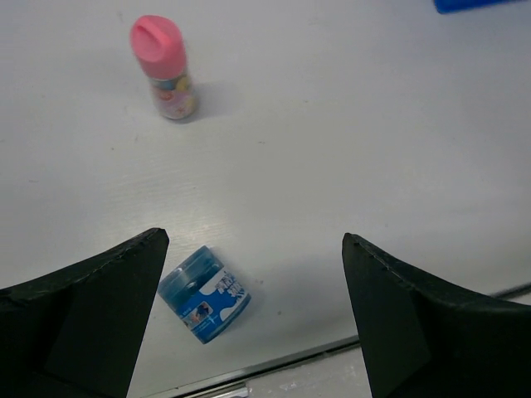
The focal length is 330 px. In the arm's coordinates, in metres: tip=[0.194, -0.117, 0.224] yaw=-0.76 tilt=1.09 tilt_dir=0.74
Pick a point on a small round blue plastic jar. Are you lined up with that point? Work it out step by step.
Small round blue plastic jar: pixel (203, 294)
Where the gripper would land if it went straight down: (234, 255)
Error right in the image ≈ -0.029 m
Error up in the image ≈ -0.037 m
Image right, in the arm's axes = (cos(yaw), sin(yaw)) = (cos(-0.76), sin(-0.76)) = (0.725, -0.689)
Image up, in the arm's axes = (-sin(yaw), cos(yaw)) = (0.689, 0.725)
Move = error right * image right + error up * image up = -0.029 * (0.725, -0.689) + (-0.037) * (0.689, 0.725) = (-0.047, -0.007) m
Target = tip + move = (0.194, -0.117) + (-0.047, -0.007) = (0.147, -0.124) m
Length of the move = sqrt((-0.047)^2 + (-0.007)^2) = 0.048 m
Lined up (within 0.02 m)? 0.048 >= 0.02, so no
